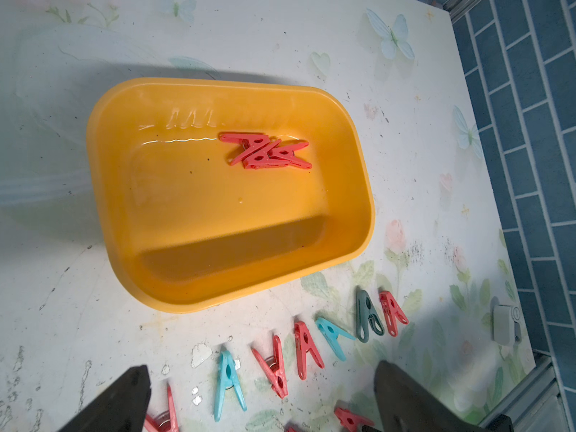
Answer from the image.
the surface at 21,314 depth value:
6.2 in
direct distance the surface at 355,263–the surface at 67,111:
13.5 in
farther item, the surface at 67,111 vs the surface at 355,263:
the surface at 355,263
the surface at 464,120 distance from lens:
21.4 in
